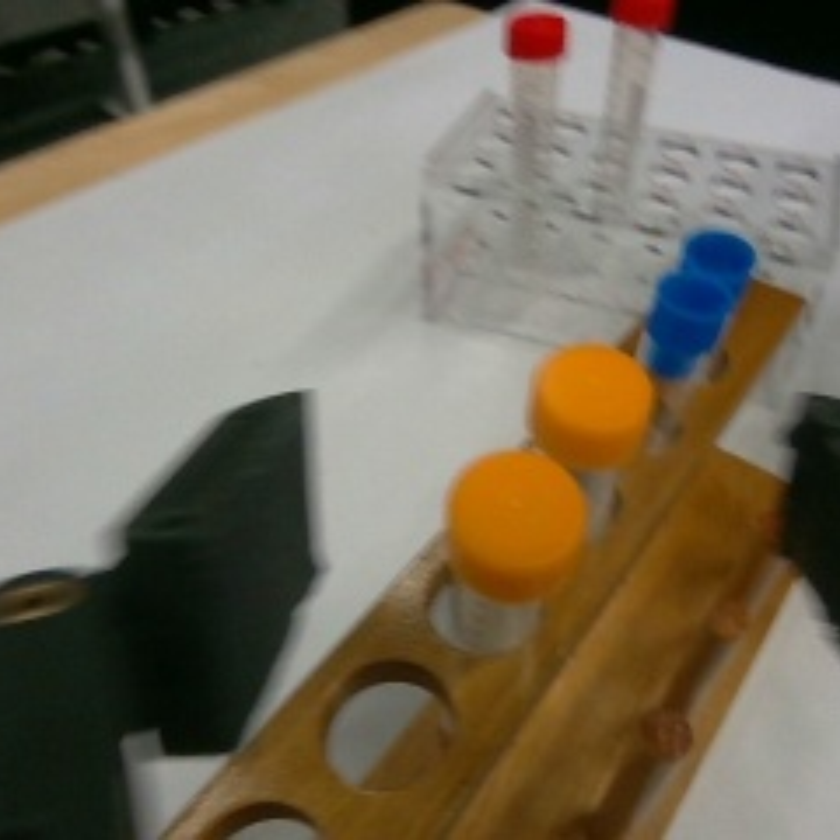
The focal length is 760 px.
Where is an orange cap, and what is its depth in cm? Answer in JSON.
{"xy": [519, 509], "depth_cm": 11.1}
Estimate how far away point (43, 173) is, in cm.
45.7
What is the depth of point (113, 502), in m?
0.265
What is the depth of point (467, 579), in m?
0.112
